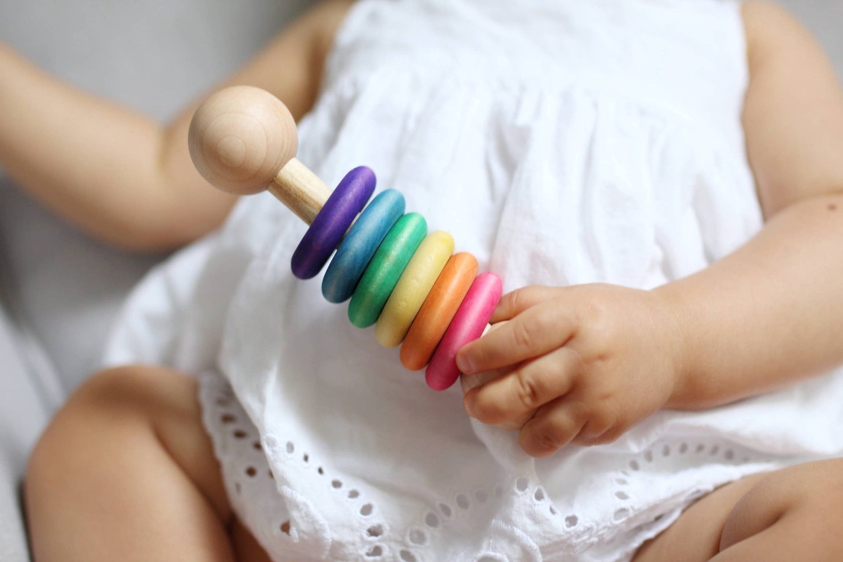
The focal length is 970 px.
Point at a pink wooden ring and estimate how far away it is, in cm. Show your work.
Location: (464, 329)
Opposite edges: (431, 387), (495, 275)
Size in the image = √((495 − 431)² + (387 − 275)²) = 129 px
Physical size ≈ 4.1 cm
Depth = focal length × physical size / size in the image = 970 × 4.1 / 129 = 30.8 cm
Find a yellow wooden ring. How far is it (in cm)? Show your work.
Location: (413, 288)
Opposite edges: (381, 344), (445, 232)
Size in the image = √((445 − 381)² + (344 − 232)²) = 129 px
Physical size ≈ 4.0 cm
Depth = focal length × physical size / size in the image = 970 × 4.0 / 129 = 30.1 cm
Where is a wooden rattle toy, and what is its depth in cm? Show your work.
Location: (358, 235)
Opposite edges: (203, 104), (474, 339)
Size in the image = √((474 − 203)² + (339 − 104)²) = 359 px
Physical size ≈ 11.2 cm
Depth = focal length × physical size / size in the image = 970 × 11.2 / 359 = 30.3 cm
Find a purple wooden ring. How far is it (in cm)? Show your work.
Location: (332, 222)
Opposite edges: (296, 276), (368, 169)
Size in the image = √((368 − 296)² + (276 − 169)²) = 129 px
Physical size ≈ 4.0 cm
Depth = focal length × physical size / size in the image = 970 × 4.0 / 129 = 30.1 cm
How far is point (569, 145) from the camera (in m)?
0.375
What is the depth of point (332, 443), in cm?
36.1
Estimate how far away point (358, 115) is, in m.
0.402
